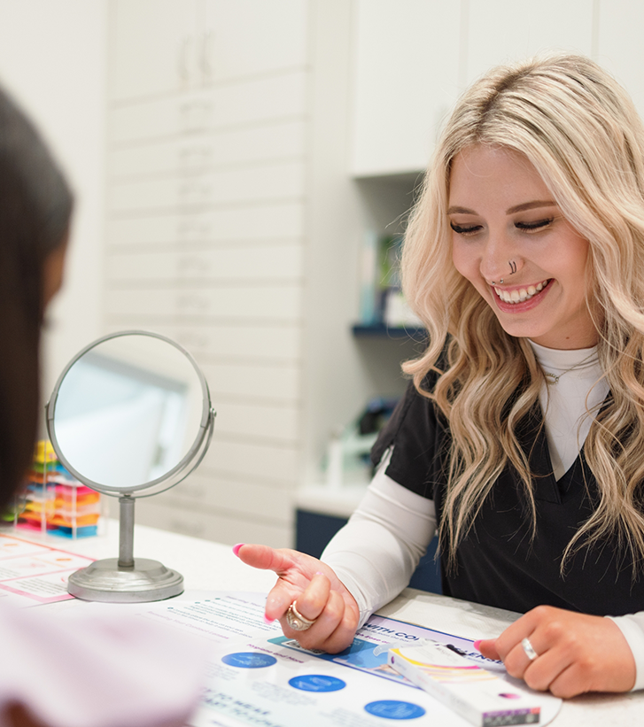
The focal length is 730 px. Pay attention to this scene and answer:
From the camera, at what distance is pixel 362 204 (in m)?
2.56

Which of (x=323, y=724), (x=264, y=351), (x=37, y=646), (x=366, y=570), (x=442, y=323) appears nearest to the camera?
(x=37, y=646)

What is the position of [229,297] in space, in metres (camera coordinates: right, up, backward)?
(-0.31, 0.23, -2.48)

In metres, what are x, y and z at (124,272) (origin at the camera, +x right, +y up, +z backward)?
(-0.75, 0.35, -2.77)

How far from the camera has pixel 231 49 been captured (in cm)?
247

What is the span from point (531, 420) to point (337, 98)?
1.70 meters

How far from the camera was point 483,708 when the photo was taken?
0.61 m

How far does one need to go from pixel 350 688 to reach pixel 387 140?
2029 mm

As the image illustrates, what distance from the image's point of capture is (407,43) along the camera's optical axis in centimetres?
236

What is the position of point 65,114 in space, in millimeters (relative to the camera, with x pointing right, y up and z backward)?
(-937, 911, -2666)

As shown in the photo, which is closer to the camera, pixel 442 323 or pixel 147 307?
pixel 442 323

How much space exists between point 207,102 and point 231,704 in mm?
2272

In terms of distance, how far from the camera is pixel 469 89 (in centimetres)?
106

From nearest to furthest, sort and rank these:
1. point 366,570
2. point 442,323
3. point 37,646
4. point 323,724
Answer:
point 37,646 < point 323,724 < point 366,570 < point 442,323

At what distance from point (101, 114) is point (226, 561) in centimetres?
221

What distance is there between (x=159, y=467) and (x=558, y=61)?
0.77 m

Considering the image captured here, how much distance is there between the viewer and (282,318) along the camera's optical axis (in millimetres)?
2373

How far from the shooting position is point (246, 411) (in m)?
2.45

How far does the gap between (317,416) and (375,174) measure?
835 mm

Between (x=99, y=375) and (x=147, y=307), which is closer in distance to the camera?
(x=99, y=375)

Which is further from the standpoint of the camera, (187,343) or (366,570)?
(187,343)

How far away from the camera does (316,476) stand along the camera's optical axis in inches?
95.3

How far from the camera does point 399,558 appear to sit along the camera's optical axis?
1.05m
